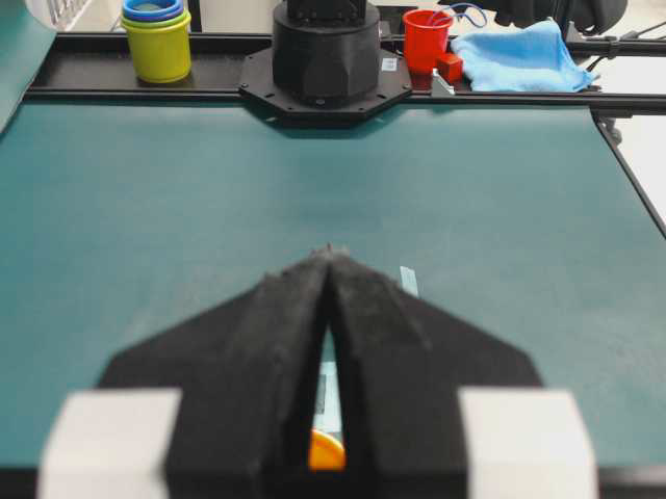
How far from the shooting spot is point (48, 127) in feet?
2.656

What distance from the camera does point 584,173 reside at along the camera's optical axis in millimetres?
729

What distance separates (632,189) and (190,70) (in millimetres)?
581

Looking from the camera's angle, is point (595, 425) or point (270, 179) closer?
point (595, 425)

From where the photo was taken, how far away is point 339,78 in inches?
29.81

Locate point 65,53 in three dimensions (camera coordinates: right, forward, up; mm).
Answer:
(-377, 971, 282)

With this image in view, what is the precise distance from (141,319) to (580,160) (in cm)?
51.8

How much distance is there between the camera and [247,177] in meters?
0.708

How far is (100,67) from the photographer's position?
925 millimetres

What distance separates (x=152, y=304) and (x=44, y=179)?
10.23 inches

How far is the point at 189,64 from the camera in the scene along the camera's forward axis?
2.946 ft

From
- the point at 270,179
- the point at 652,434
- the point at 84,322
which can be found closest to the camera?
the point at 652,434

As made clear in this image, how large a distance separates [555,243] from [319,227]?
0.219 metres

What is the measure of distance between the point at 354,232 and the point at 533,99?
36.4cm

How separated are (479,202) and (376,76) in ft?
0.736

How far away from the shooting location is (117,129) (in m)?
0.805

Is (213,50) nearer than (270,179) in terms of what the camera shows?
No

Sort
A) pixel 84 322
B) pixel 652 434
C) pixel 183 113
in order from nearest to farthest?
pixel 652 434, pixel 84 322, pixel 183 113

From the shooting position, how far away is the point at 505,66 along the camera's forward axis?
0.894 m

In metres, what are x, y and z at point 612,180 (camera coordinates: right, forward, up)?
(0.316, 0.716, 0.070)

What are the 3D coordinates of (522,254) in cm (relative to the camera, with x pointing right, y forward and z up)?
(18.3, 60.0, -0.8)

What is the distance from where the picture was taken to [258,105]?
85.8 centimetres

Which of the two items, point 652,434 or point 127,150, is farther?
point 127,150
